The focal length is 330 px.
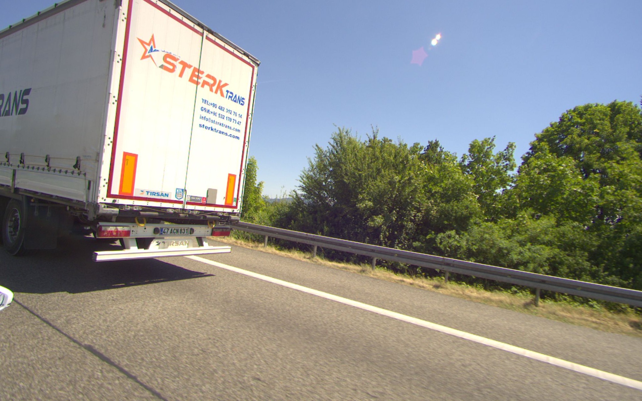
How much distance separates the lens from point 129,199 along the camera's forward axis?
384 cm

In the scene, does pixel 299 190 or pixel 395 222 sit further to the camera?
pixel 299 190

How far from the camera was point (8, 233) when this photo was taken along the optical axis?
19.8 feet

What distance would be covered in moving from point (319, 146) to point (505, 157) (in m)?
7.62

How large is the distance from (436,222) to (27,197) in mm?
10571

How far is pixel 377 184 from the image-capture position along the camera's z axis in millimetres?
12517

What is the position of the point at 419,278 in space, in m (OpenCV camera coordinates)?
(2.63, 1.81, 8.98)

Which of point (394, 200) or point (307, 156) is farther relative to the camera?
point (307, 156)

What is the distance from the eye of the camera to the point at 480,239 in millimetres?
11197

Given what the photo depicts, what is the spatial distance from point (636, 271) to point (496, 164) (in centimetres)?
659

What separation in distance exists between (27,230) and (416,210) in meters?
11.5

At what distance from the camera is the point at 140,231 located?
14.7 feet

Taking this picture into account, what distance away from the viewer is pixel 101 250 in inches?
285

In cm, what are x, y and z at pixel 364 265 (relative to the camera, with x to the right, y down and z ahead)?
(122, 157, 954)

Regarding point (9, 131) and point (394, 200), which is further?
point (394, 200)

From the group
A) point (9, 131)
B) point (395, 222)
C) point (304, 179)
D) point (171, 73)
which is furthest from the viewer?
point (304, 179)

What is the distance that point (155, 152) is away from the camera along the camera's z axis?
3744 millimetres

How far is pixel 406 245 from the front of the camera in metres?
11.9

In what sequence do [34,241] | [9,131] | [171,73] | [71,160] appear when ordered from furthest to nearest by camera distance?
[9,131], [34,241], [71,160], [171,73]

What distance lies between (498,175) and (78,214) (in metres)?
14.0

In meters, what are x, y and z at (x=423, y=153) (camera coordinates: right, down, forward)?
(13.80, -7.42, 45.26)

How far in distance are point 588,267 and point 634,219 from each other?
2162mm

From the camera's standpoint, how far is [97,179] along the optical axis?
4221 mm
